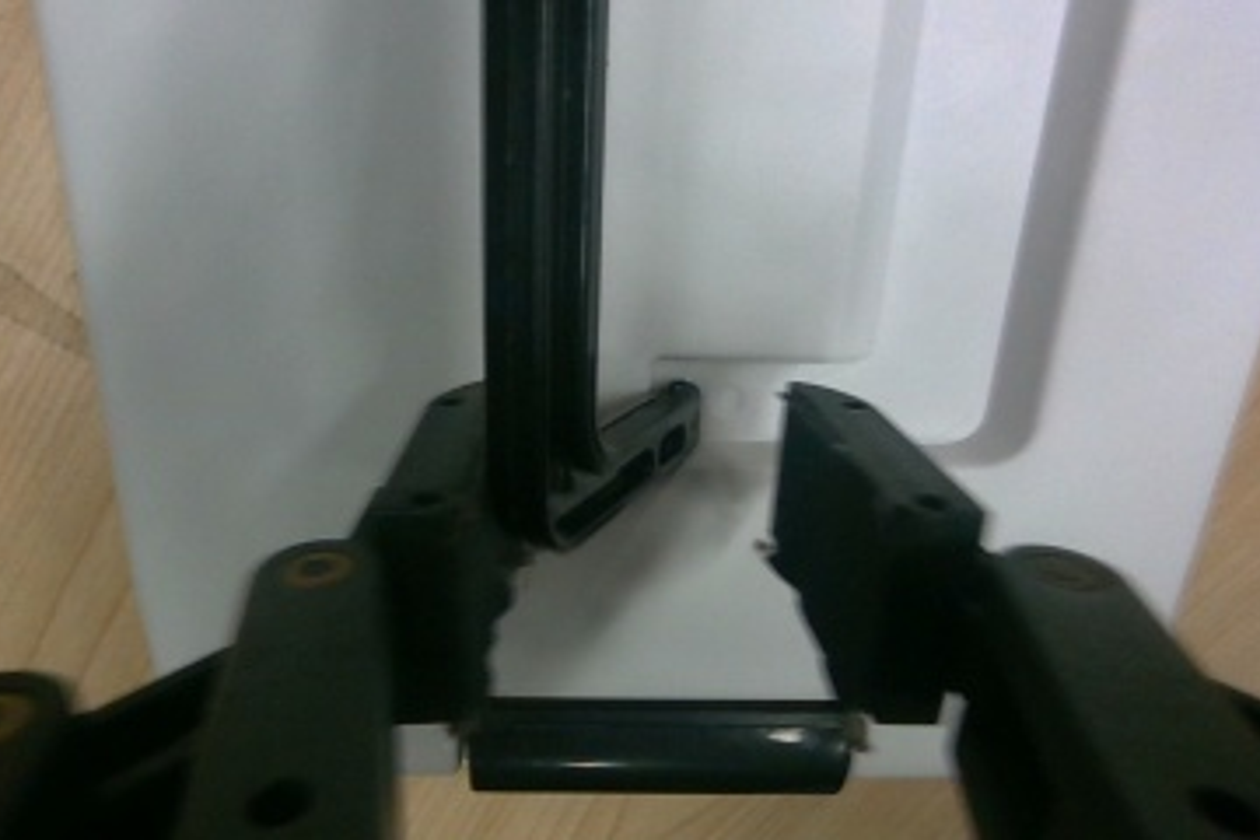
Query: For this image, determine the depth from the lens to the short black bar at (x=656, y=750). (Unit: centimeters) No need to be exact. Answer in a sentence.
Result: The camera is 13cm from the short black bar at (x=656, y=750).
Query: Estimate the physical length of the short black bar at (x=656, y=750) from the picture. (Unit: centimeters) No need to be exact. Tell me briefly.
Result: 6cm, roughly.
